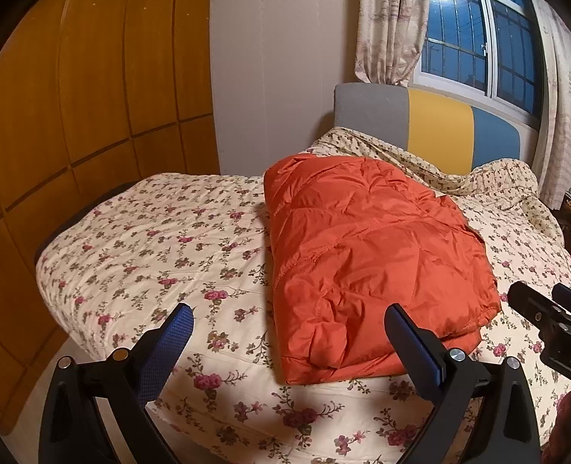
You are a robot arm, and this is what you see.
Operator: distance the orange puffer jacket at pixel column 369, row 253 and the floral bedspread at pixel column 158, row 246
(Unit: centimeters) Digits only.
Robot: 36.7
Operator: Estimate how far from the lens the spot at column 357, row 280 is. (Unit: centimeters) Digits only.
Robot: 19.3
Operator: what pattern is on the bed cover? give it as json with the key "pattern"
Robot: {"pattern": "floral"}
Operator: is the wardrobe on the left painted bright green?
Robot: no, it's brown
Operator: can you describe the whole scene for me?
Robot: it's a bedroom with a bed under a floral cover, and a puffy reddish-orange item is lying on top of it. there's a brown wardrobe on the left, and a window with curtains at the back right. black gripper parts poke in along the bottom and right edges.
Operator: The spot at column 317, row 118 is how far from the spot at column 414, row 290 (centimeters)? Digits only.
Robot: 149.2
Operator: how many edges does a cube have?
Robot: 12 edges
Operator: Tell me the depth offset from the orange puffer jacket at pixel column 369, row 253 to the floral bedspread at pixel column 158, row 246. (Unit: centimeters) Digits only.
Robot: 18.5
